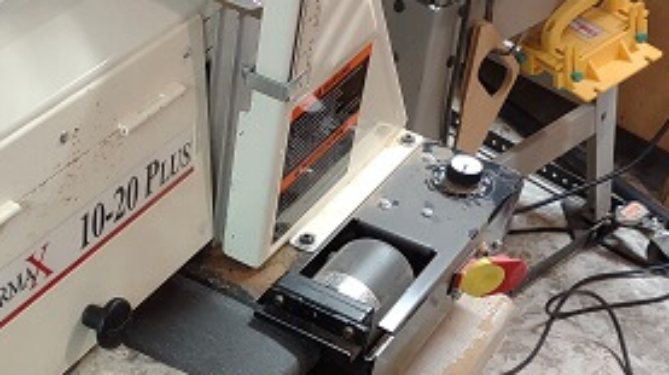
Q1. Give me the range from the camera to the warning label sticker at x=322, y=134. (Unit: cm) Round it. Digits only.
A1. 109

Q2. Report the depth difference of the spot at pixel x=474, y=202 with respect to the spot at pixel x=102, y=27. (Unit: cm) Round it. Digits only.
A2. 20

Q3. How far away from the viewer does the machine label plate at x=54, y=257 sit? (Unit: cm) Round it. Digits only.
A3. 95

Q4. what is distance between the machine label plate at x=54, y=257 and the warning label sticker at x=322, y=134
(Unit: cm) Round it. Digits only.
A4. 27

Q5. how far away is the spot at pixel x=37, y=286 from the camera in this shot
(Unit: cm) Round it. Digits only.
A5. 95

